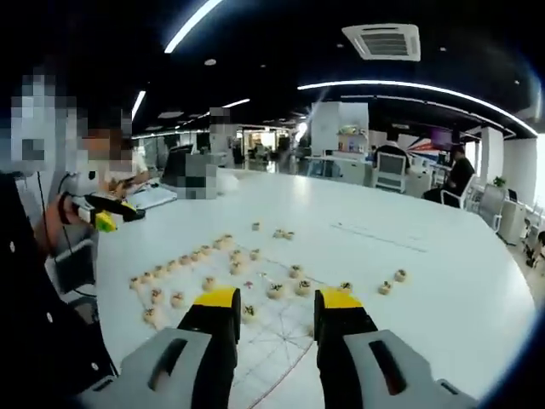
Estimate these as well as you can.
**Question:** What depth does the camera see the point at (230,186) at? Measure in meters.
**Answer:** 0.784 m from the camera.

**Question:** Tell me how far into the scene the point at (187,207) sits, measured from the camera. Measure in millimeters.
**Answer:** Depth: 626 mm.

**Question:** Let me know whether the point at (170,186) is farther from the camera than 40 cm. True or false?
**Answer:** True.

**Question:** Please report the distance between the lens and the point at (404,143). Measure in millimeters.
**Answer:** I'd estimate 4169 mm.

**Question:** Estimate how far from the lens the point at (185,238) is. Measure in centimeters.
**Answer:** 40.7 cm or so.

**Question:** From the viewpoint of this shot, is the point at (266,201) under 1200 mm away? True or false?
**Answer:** True.

